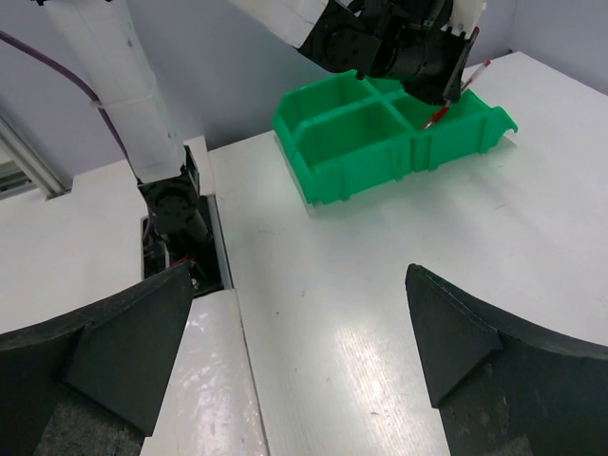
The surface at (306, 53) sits 36.9 centimetres from the camera.
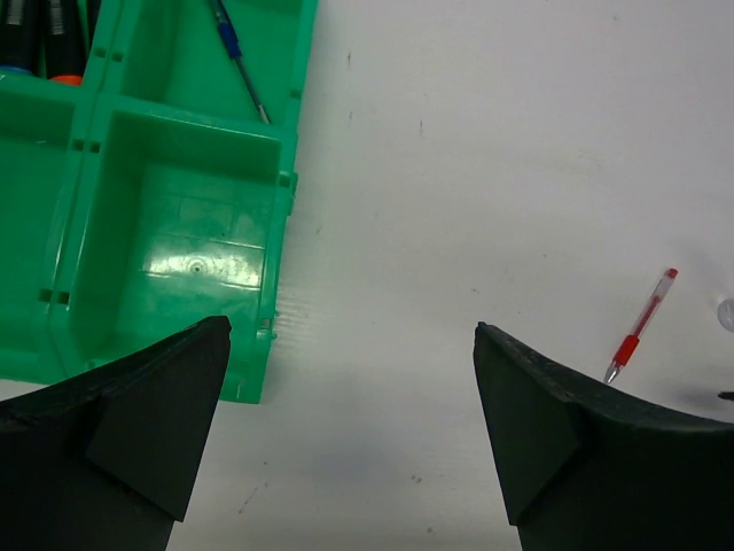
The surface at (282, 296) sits 35.4 centimetres from the camera.
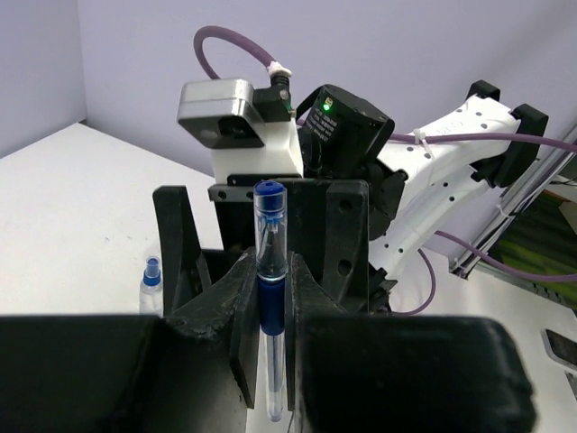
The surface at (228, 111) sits 18.5 centimetres from the camera.
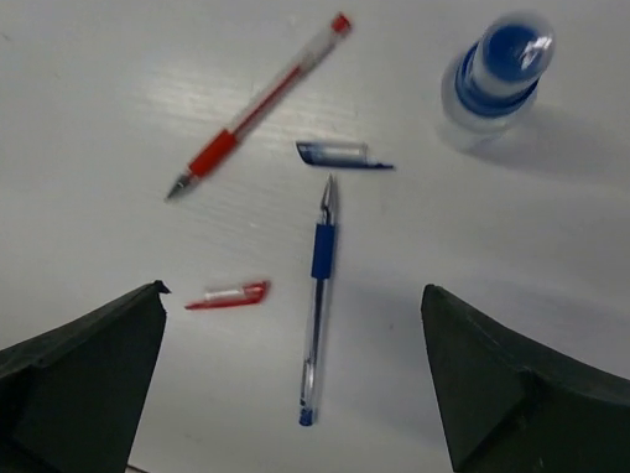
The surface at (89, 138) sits 28.5 centimetres from the camera.
